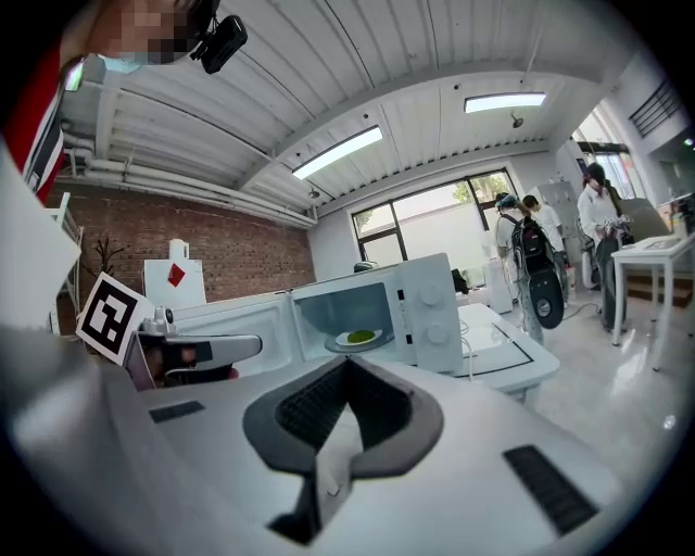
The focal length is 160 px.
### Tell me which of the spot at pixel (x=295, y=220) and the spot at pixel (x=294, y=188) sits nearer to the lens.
The spot at pixel (x=294, y=188)

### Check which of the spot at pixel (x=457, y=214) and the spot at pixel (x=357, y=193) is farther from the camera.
The spot at pixel (x=357, y=193)

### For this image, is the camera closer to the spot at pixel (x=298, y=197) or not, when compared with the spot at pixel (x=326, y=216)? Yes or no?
Yes

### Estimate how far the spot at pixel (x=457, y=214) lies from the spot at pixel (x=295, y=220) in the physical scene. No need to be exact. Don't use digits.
Two hundred ninety-eight centimetres

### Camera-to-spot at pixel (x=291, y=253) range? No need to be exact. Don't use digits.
Three hundred eleven centimetres

